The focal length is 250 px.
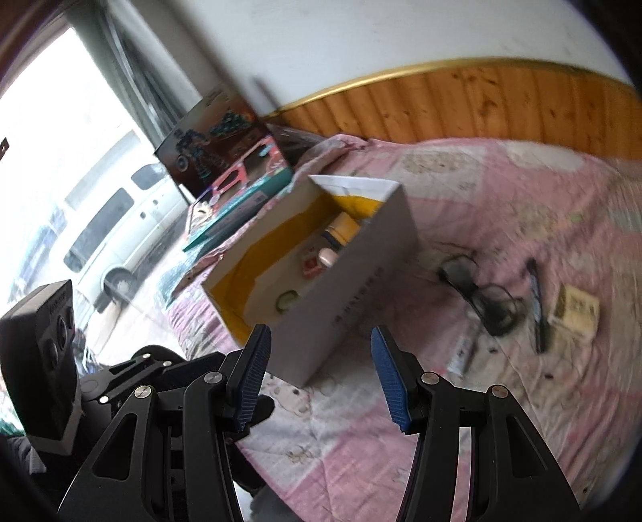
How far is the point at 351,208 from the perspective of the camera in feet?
1.526

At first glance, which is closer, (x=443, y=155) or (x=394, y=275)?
(x=394, y=275)

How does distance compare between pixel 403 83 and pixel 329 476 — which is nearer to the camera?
pixel 329 476

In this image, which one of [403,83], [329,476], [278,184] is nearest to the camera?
[329,476]

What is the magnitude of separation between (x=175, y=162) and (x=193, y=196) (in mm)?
179

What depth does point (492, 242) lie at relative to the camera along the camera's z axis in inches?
12.44

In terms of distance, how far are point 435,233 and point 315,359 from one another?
28.3 centimetres

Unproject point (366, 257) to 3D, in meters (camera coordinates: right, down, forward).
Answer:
(0.064, -0.011, 0.315)

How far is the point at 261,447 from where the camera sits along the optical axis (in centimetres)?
27.9

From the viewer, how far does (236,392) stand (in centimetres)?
7.0

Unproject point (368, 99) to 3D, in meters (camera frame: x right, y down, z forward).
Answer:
(0.148, -0.484, 0.593)

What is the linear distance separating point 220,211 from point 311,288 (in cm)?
65.3

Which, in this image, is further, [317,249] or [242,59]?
[242,59]

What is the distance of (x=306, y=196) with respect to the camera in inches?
19.51

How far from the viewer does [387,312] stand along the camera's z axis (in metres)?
0.340

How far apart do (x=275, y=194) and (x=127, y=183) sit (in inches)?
160.40

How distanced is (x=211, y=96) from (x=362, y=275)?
0.928m

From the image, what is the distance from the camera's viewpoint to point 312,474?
226 mm

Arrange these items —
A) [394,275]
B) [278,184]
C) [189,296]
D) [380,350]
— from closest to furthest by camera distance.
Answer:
[380,350] → [394,275] → [189,296] → [278,184]

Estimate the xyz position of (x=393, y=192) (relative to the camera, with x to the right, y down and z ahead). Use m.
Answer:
(0.103, -0.101, 0.317)

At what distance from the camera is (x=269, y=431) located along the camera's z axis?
29.4cm

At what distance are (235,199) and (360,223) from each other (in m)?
0.477

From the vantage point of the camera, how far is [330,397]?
295 mm
